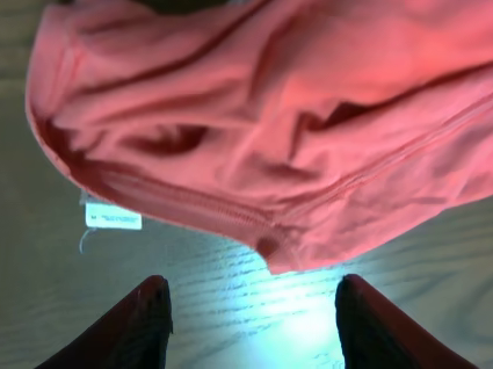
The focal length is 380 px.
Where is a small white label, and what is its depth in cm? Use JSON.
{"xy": [106, 216], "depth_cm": 22.5}
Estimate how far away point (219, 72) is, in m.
0.199
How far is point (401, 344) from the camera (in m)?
0.059
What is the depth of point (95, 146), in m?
0.209
